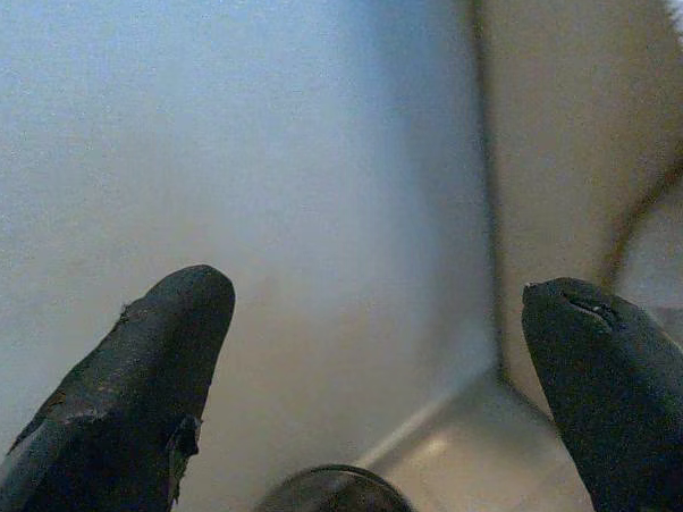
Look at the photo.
the spot at x=224, y=108 camera distance - 317 mm.
farther item, the spot at x=99, y=350 vs the spot at x=31, y=25 - The spot at x=31, y=25.
the spot at x=473, y=370 depth from viewpoint - 796 mm.
straight-line distance the spot at x=166, y=94 to the spot at x=31, y=25 - 75 mm.
deeper of the spot at x=166, y=94 and the spot at x=458, y=82 - The spot at x=458, y=82.
